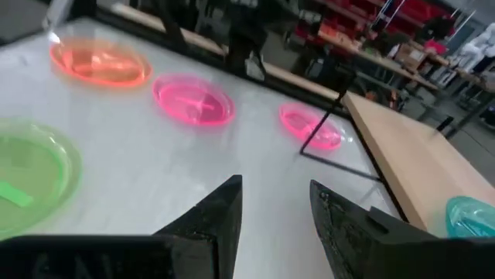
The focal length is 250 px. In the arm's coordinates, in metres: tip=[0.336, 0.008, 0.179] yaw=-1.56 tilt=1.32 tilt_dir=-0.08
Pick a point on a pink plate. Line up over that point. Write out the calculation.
Pink plate: at (195, 101)
Going straight down, the gripper lands: below the image
Offset right in the image ≈ -0.056 m
Offset up in the image ≈ 0.348 m
Image right, in the arm's axes = (cos(yaw), sin(yaw)) = (cos(-1.56), sin(-1.56)) = (0.011, -1.000)
Image up, in the arm's axes = (-sin(yaw), cos(yaw)) = (1.000, 0.011)
Move = offset right × image right + offset up × image up = -0.056 × (0.011, -1.000) + 0.348 × (1.000, 0.011) = (0.347, 0.060) m
Target = tip + move = (0.336, 0.008) + (0.347, 0.060) = (0.683, 0.068) m
Length of the move = √(0.347² + 0.060²) = 0.352 m
Already lined up (within 0.02 m)? 0.352 ≥ 0.02, so no
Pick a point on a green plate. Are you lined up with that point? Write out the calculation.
Green plate: at (40, 159)
Going straight down, the gripper lands: below the image
Offset right in the image ≈ -0.189 m
Offset up in the image ≈ 0.129 m
Image right, in the arm's axes = (cos(yaw), sin(yaw)) = (cos(-1.56), sin(-1.56)) = (0.011, -1.000)
Image up, in the arm's axes = (-sin(yaw), cos(yaw)) = (1.000, 0.011)
Move = offset right × image right + offset up × image up = -0.189 × (0.011, -1.000) + 0.129 × (1.000, 0.011) = (0.127, 0.190) m
Target = tip + move = (0.336, 0.008) + (0.127, 0.190) = (0.463, 0.198) m
Length of the move = √(0.127² + 0.190²) = 0.229 m
Lined up (within 0.02 m)? 0.229 ≥ 0.02, so no
